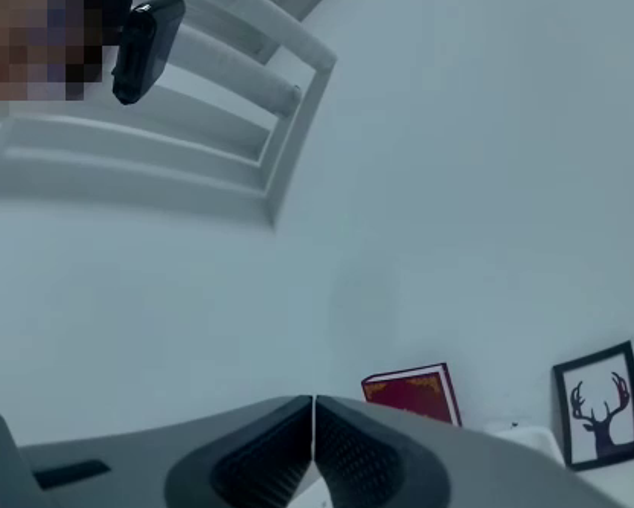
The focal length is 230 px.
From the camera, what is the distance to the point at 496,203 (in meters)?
0.37

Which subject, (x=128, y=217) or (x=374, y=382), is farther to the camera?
(x=128, y=217)

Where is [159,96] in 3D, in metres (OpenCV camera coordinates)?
(-0.506, -0.528, 0.599)

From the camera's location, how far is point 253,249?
28.76 inches

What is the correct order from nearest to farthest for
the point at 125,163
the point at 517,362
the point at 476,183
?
1. the point at 517,362
2. the point at 476,183
3. the point at 125,163

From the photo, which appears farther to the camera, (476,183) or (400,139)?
(400,139)

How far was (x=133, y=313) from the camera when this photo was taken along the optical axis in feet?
1.32

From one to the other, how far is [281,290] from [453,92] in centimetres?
71.1

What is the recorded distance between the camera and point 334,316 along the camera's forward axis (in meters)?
0.61

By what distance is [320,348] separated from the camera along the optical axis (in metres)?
0.63

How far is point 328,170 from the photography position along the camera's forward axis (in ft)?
2.20

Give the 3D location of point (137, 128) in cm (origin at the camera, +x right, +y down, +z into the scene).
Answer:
(-57.6, -42.5, 60.1)

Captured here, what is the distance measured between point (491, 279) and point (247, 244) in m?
0.65

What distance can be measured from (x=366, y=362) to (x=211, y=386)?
381 mm

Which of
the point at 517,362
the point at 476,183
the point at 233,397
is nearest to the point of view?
the point at 517,362

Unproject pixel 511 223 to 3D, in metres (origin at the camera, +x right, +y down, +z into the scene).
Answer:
(0.351, -0.063, 0.351)

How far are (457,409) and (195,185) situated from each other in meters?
0.89

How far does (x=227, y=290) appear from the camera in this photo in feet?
1.97

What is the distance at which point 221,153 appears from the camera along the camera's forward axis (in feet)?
2.70

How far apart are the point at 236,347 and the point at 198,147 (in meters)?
0.70

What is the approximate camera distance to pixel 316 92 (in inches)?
29.06

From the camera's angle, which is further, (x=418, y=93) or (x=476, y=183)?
(x=418, y=93)

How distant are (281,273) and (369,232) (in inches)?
13.57
